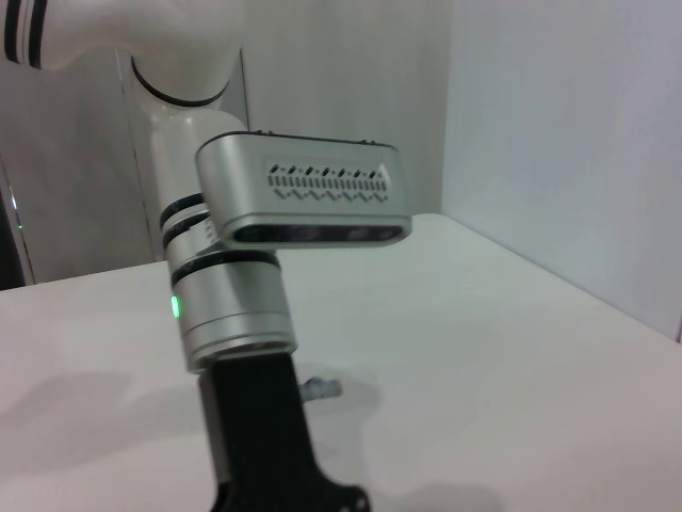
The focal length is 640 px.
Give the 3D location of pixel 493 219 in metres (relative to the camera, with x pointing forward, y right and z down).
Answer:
(0.787, 0.178, -0.048)

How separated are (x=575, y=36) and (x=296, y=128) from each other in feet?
3.614

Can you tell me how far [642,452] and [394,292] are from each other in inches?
11.29

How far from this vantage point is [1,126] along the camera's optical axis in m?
1.427

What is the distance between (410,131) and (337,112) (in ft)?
0.956

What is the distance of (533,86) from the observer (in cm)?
68.5

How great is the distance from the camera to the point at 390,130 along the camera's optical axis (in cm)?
125.8

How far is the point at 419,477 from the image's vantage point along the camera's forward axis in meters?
0.431

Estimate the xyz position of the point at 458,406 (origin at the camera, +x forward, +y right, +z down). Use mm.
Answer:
(501, 86, 115)

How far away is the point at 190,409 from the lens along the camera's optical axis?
498mm

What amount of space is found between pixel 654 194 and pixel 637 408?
0.626 feet

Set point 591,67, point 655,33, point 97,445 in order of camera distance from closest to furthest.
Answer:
1. point 97,445
2. point 655,33
3. point 591,67

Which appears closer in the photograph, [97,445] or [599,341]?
[97,445]

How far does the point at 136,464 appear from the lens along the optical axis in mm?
443

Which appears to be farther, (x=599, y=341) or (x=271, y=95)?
(x=271, y=95)

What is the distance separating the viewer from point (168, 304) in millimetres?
653

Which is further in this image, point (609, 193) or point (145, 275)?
point (145, 275)

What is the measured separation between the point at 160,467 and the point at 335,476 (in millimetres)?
119

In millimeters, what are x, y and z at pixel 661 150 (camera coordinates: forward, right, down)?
(558, 268, -92)

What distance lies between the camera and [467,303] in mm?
655

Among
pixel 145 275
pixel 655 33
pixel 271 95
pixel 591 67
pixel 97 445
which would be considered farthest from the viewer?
pixel 271 95

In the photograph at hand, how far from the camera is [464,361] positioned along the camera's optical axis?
55.9 centimetres

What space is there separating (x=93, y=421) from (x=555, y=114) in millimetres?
515
